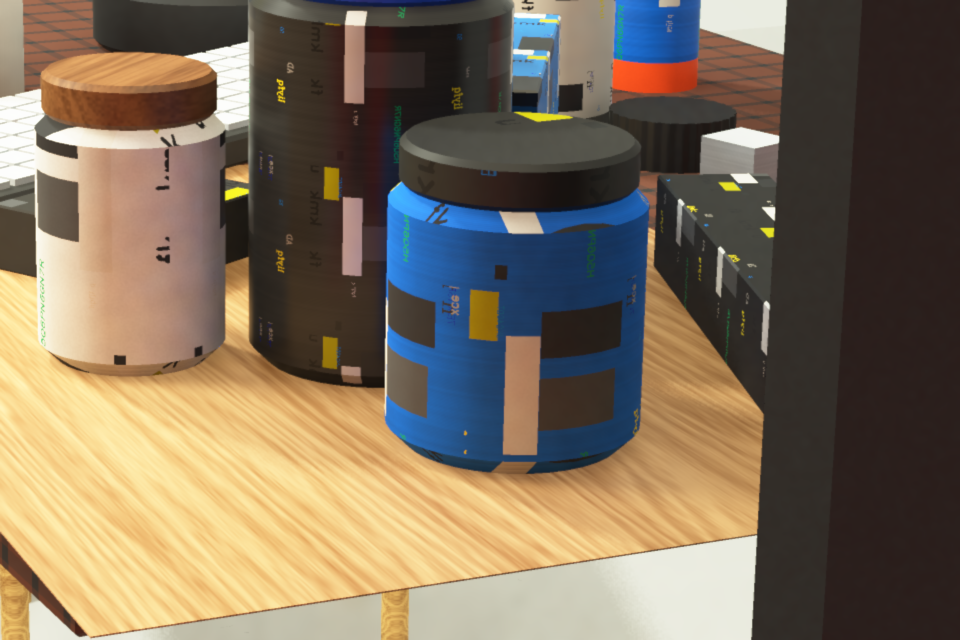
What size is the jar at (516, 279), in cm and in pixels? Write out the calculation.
Real size ≈ 11.8 cm
Edge pixels: (514, 473), (519, 112)
Size in pixels = √((519 − 514)² + (473 − 112)²) = 361 px
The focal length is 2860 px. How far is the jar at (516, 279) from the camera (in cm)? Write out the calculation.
Depth = focal length × real size ÷ size in pixels = 2860 × 11.8 ÷ 361 = 93.5 cm
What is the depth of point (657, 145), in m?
1.260
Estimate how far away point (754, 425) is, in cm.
93.2
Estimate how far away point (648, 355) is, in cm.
100.2
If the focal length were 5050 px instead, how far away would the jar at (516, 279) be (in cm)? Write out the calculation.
Depth = focal length × real size ÷ size in pixels = 5050 × 11.8 ÷ 361 = 165.1 cm
